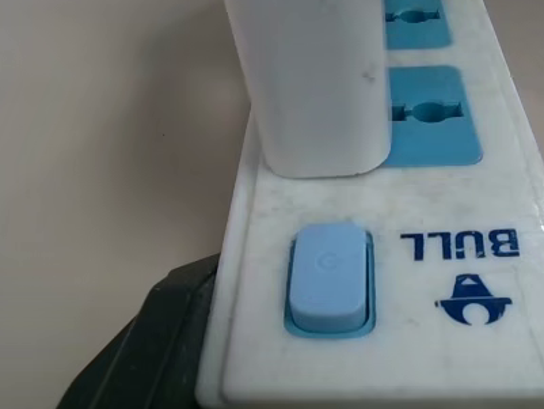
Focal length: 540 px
[INFO] required jaw opening for the blue switch at x=328, y=296: 1.1 centimeters
[INFO] the power strip at x=482, y=362 to the blue switch at x=328, y=296 straight line: 2.2 centimeters
[INFO] sensor-to-power strip at x=482, y=362 distance: 7.0 centimeters
